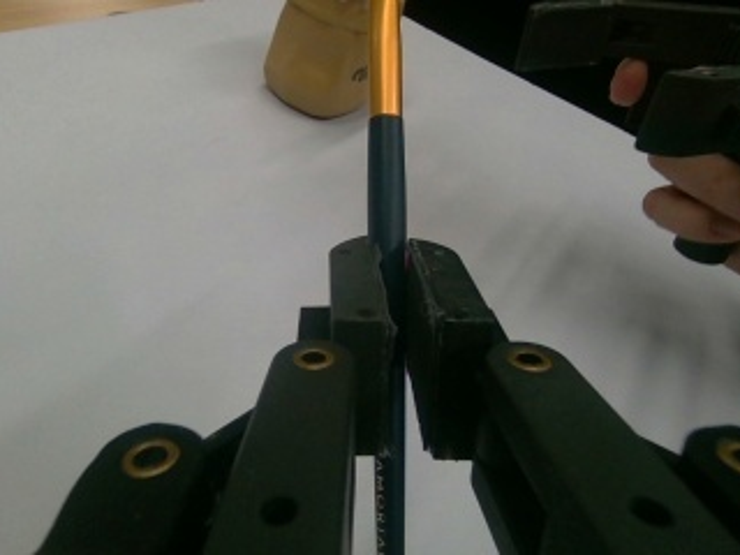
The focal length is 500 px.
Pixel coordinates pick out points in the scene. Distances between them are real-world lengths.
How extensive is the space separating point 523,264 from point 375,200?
0.705 feet

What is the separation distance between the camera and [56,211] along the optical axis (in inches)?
8.41

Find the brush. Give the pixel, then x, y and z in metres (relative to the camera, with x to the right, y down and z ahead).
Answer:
[385, 174], at (0.003, -0.020, 0.096)

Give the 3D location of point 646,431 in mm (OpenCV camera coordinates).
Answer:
(126, 70, 236)

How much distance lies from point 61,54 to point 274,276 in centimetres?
21.1

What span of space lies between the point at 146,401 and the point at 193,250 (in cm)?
7.7

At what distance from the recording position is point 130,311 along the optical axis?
19.2 cm

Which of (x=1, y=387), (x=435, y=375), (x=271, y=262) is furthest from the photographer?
(x=271, y=262)

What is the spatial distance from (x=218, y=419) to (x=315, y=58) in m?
0.23

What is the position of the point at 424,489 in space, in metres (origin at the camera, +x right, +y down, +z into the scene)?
(0.019, 0.076, 0.182)

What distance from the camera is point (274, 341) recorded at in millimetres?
204

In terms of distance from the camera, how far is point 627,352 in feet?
0.89

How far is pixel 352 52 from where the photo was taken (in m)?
0.31

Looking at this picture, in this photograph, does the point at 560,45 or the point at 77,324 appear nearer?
the point at 77,324

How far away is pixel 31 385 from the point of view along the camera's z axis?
16.1cm

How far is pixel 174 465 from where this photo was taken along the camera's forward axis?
0.185 ft

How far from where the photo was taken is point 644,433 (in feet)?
0.77

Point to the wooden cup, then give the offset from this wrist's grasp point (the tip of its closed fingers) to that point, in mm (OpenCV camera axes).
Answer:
(317, 70), offset (-35, -136, 196)

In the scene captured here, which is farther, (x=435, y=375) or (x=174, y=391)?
(x=174, y=391)
